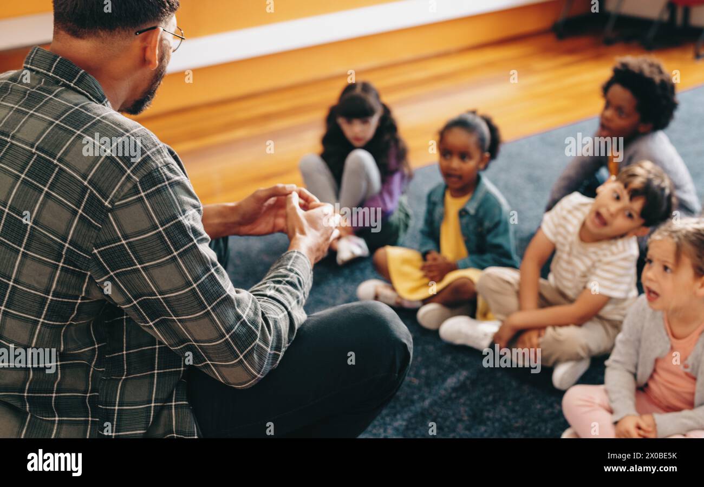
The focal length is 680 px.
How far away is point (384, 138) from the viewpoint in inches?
87.7

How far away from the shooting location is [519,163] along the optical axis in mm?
2752

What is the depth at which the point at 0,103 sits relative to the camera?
2.94ft

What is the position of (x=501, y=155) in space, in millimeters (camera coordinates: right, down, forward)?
(618, -366, 2826)

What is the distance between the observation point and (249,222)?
1386 mm

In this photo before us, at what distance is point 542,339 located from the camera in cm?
160

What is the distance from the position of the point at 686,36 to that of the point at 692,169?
85.8 inches

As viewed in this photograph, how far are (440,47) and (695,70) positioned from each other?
1472 mm

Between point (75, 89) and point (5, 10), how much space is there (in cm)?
232

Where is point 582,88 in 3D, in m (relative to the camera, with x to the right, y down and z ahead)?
(1.22, -0.82, 3.62)

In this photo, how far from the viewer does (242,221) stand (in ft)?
4.51

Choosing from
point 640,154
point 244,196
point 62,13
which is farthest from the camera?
point 244,196

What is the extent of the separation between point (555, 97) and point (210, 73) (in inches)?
69.8

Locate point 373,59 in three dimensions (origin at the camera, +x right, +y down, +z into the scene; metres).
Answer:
(0.13, -1.09, 4.05)

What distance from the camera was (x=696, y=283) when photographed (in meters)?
1.24

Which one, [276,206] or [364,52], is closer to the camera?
[276,206]

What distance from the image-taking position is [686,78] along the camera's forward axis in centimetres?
368

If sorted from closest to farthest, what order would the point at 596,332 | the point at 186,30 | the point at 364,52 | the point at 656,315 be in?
the point at 656,315, the point at 596,332, the point at 186,30, the point at 364,52

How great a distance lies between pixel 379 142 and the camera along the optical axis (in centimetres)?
223

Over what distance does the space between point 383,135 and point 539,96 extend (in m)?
1.61

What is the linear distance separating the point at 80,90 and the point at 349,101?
4.29ft
